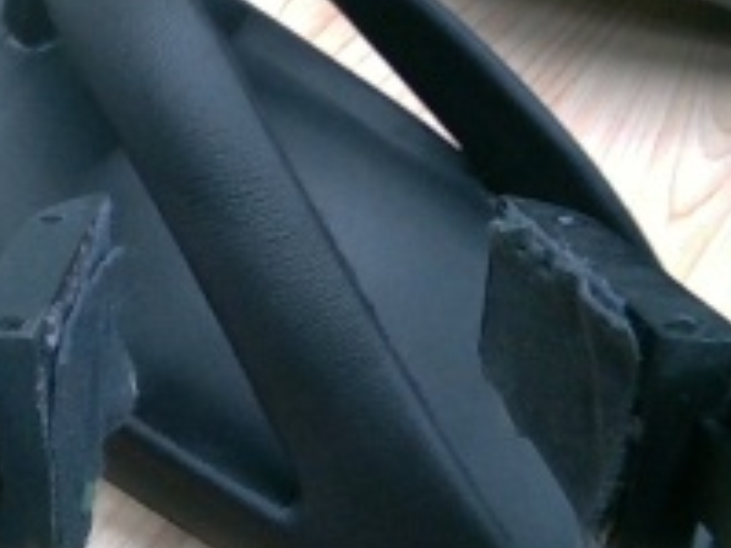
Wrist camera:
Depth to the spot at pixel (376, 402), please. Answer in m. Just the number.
0.132
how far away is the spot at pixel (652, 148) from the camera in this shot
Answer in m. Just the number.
0.257
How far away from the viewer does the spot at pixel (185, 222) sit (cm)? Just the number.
13.1
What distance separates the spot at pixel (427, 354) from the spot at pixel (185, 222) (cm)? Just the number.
6.2
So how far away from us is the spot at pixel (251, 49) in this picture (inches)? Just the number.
7.3
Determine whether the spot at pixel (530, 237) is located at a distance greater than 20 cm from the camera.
No
